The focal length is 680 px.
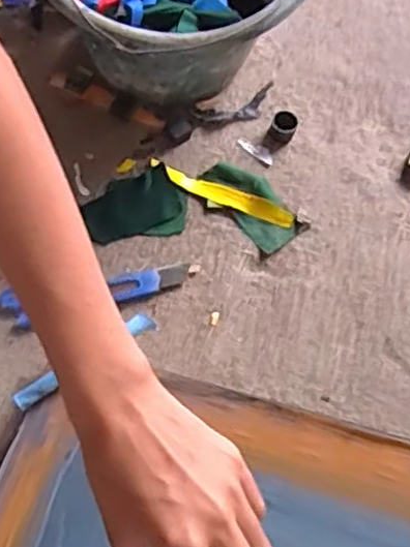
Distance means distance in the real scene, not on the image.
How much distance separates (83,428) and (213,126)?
1.278ft

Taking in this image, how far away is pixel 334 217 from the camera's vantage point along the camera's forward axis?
2.124 feet

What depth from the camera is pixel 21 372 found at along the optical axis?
56.1 centimetres

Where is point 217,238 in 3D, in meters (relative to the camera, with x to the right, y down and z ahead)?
(0.011, -0.033, 0.623)

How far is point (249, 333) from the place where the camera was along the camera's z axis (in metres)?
0.598

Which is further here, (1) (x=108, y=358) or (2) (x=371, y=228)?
(2) (x=371, y=228)

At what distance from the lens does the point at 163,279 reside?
60.0 centimetres

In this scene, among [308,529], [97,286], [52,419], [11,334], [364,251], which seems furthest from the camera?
[364,251]

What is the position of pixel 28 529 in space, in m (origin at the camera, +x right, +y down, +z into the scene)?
(-0.123, 0.176, 0.486)

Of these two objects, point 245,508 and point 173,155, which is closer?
point 245,508

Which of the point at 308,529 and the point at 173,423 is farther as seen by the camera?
the point at 308,529

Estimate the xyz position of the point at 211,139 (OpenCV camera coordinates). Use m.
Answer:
(0.006, -0.131, 0.658)

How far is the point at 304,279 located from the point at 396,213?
11.5 cm

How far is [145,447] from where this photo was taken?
1.140 ft

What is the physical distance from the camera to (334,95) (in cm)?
69.8

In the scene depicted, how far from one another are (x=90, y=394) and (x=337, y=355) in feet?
0.988

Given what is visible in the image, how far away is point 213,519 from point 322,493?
13.6 centimetres

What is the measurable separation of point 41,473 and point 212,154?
1.064ft

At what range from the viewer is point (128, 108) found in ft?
2.155

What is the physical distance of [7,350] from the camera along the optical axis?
0.566m

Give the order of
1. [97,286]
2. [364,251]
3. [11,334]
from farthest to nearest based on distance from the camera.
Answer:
[364,251]
[11,334]
[97,286]

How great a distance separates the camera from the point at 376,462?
45.6 cm

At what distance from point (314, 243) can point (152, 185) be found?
0.513 ft
